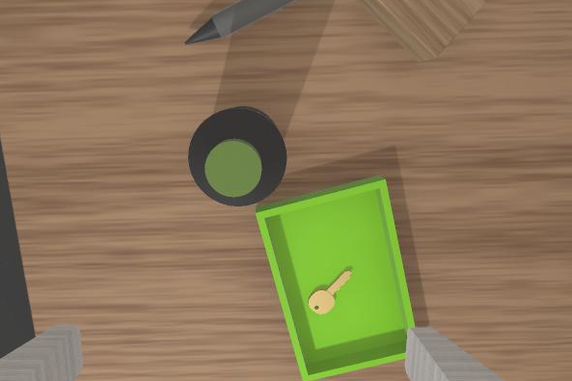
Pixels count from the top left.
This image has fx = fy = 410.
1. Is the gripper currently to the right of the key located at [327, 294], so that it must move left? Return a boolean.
False
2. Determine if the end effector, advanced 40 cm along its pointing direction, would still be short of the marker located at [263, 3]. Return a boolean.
False
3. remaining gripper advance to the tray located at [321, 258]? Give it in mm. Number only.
236
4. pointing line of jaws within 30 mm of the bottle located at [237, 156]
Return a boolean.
False
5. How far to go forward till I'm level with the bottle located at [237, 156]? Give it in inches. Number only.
4.1
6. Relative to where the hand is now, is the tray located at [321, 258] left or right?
right
